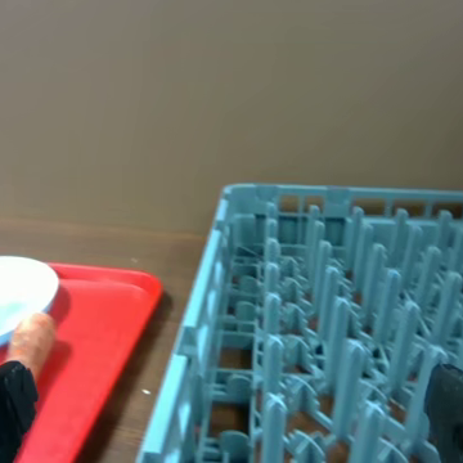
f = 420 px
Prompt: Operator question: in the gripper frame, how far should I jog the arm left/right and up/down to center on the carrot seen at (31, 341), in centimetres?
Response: left: 17.2cm, then down: 16.6cm

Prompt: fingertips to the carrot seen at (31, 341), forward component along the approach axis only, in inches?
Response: approx. 8.4in

